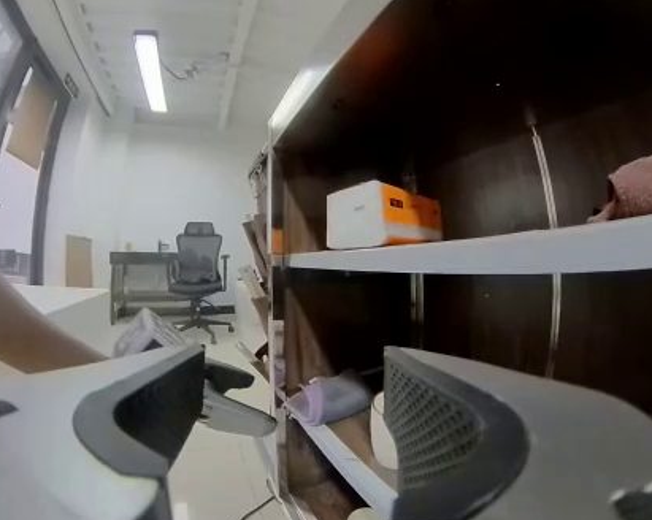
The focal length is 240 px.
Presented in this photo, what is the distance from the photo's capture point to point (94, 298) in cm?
102.7

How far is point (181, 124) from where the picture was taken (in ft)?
9.18

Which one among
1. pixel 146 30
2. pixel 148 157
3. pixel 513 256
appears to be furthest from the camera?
pixel 148 157

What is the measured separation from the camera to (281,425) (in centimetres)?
49.8

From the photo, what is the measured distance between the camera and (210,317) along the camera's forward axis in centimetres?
283.7

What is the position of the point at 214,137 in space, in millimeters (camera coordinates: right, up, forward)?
(-1663, 1853, 3063)

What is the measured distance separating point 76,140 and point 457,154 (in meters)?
3.25

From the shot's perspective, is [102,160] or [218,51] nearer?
[218,51]

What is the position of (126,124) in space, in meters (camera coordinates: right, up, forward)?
(-2.691, 1.793, 2.236)

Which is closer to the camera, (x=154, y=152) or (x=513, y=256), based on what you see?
(x=513, y=256)

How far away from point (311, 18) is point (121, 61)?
7.014ft

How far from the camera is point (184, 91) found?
2.23 meters

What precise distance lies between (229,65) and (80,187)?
215.6cm

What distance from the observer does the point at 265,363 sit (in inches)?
24.50

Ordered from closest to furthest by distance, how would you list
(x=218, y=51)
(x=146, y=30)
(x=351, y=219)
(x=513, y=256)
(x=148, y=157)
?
(x=513, y=256), (x=351, y=219), (x=146, y=30), (x=218, y=51), (x=148, y=157)

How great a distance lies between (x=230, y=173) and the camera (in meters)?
3.20

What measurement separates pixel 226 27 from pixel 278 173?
2.37 metres

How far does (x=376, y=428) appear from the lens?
297mm

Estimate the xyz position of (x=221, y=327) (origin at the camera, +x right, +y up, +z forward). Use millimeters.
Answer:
(-1181, -805, 2577)

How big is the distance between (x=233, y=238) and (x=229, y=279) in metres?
0.59

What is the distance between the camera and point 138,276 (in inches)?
93.69

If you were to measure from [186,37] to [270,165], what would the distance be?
98.70 inches
